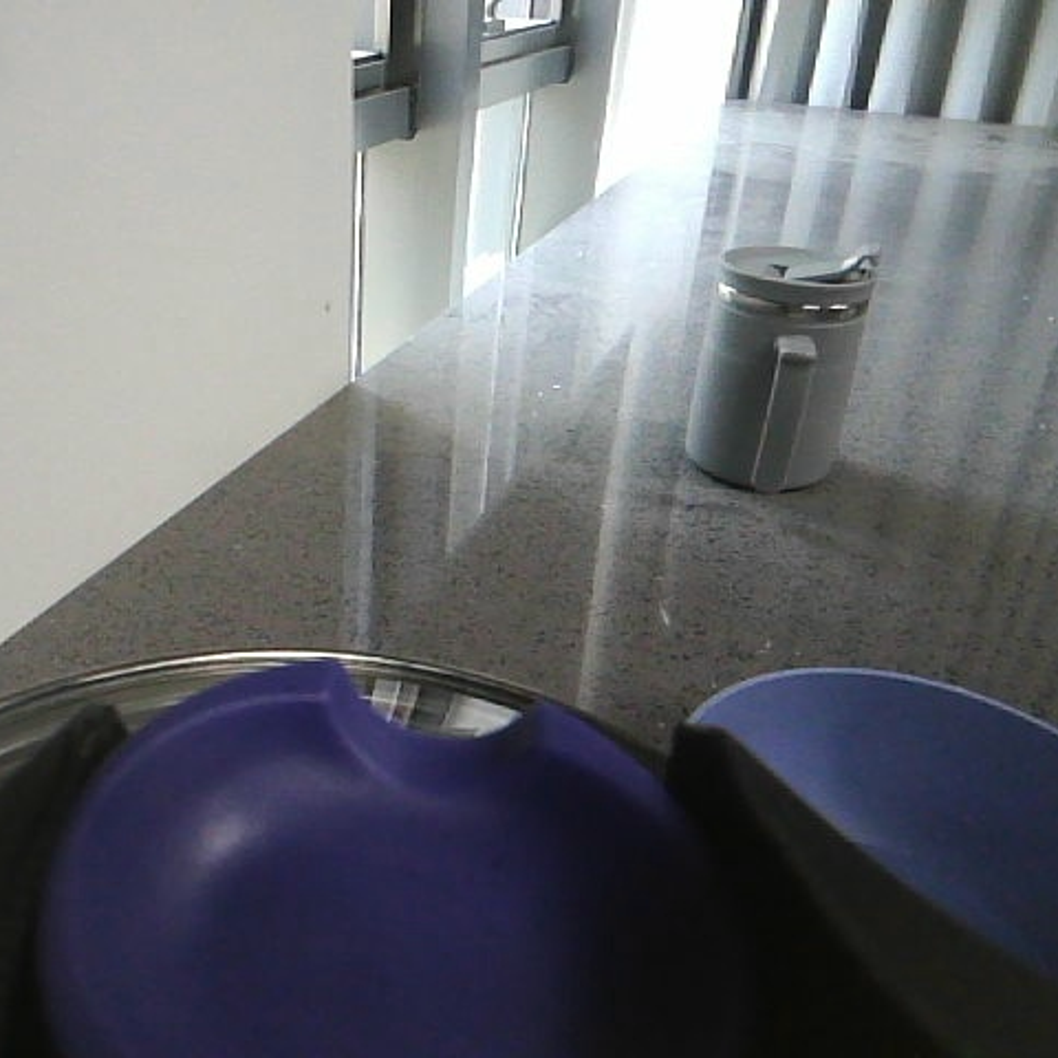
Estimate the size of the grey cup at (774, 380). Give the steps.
Actual span ≈ 14.2 cm
Edges: (751, 489), (802, 249)
Span in pixels = √((802 − 751)² + (489 − 249)²) = 245 px
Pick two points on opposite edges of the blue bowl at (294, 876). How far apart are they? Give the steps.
Actual span ≈ 5.2 cm
Edges: (56, 860), (708, 860)
Span in pixels = 708 − 56 = 652 px
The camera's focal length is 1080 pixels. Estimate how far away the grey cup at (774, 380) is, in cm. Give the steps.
Depth = focal length × actual span / span in pixels = 1080 × 14.2 / 245 = 62.6 cm
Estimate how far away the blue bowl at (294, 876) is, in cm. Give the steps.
Depth = focal length × actual span / span in pixels = 1080 × 5.2 / 652 = 8.6 cm
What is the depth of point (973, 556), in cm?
57.3
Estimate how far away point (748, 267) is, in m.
0.612
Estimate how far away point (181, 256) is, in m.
0.517
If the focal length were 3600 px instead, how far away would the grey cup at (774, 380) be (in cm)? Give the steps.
Depth = focal length × actual span / span in pixels = 3600 × 14.2 / 245 = 208.7 cm
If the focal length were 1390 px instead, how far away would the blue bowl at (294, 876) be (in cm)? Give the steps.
Depth = focal length × actual span / span in pixels = 1390 × 5.2 / 652 = 11.1 cm
